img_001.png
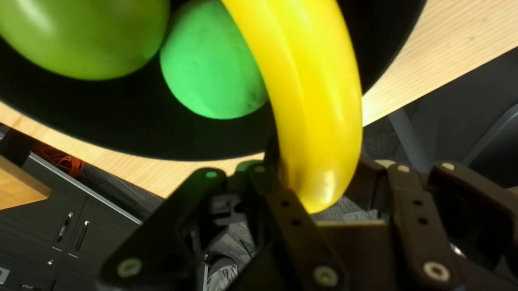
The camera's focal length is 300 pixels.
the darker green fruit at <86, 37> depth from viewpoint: 0.108 m
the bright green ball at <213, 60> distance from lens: 0.128 m
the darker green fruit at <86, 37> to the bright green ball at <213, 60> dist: 0.047 m
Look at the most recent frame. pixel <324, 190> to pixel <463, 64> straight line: 0.146 m
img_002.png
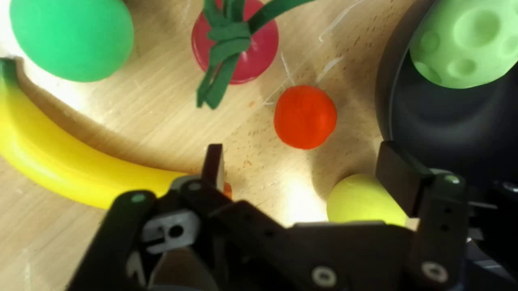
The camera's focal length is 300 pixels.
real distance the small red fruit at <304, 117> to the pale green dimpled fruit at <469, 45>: 0.101 m
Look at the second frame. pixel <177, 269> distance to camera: 0.224 m
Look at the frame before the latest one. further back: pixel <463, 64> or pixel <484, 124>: pixel <484, 124>
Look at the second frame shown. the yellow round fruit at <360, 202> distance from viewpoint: 0.219 m
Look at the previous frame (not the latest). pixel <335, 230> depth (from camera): 0.092 m
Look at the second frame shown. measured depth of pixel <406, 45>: 0.156 m
